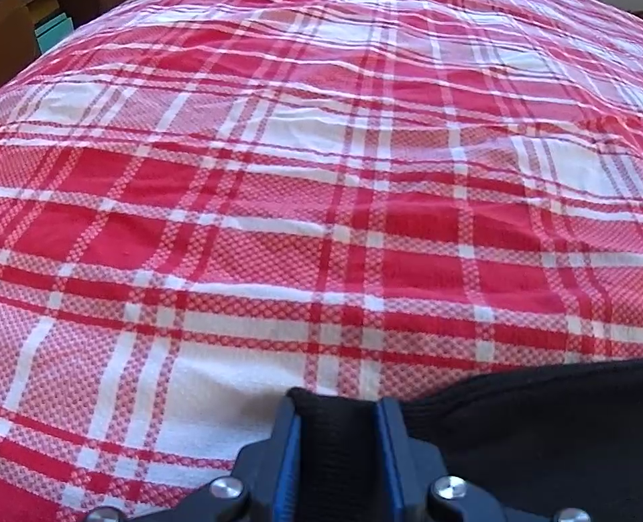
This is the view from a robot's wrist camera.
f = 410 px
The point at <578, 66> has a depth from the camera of 33.6 centimetres.
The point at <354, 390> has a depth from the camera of 12.1 centimetres.
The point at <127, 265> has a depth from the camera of 14.7 centimetres.
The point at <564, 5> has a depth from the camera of 62.0 centimetres.
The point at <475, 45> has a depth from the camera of 32.8 centimetres.
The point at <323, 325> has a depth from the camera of 13.5 centimetres.
